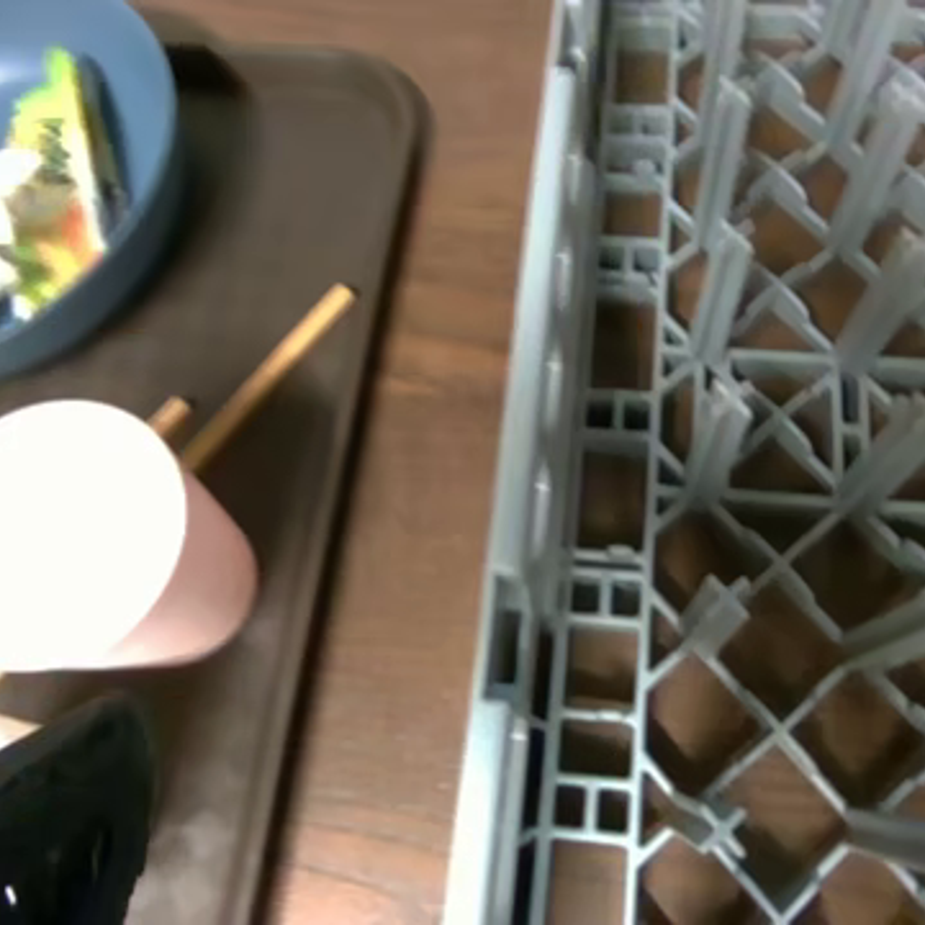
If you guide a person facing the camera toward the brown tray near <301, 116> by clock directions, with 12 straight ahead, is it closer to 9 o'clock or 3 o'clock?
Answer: 3 o'clock
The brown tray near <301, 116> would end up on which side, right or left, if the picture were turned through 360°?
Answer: left
